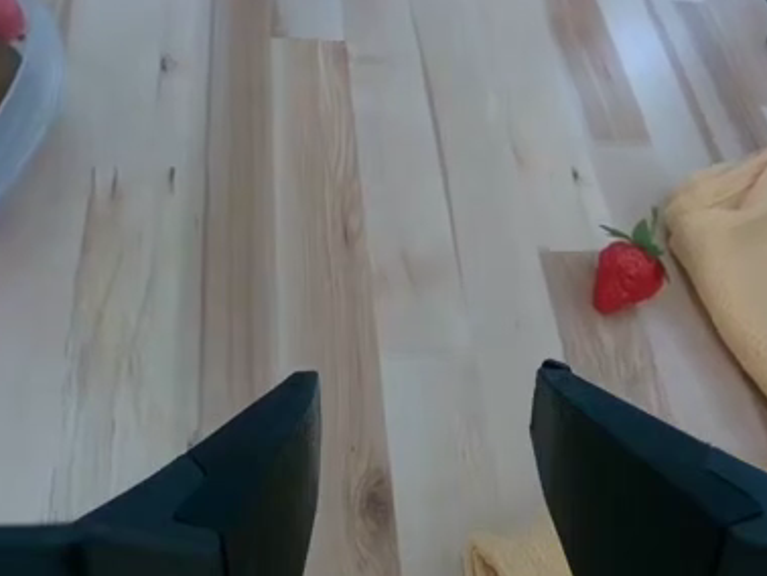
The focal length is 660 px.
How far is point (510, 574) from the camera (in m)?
0.23
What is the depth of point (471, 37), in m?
0.41
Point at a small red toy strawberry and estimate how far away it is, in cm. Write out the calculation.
Position in the image: (632, 272)
Edges: (597, 267), (661, 257)
Apparent span = sqrt((661 - 597)^2 + (267 - 257)^2) = 65 px
Actual span: about 2.9 cm
Distance from the camera = focal length * actual span / apparent span = 660 * 2.9 / 65 = 29.4 cm
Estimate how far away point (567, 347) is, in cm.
30.8
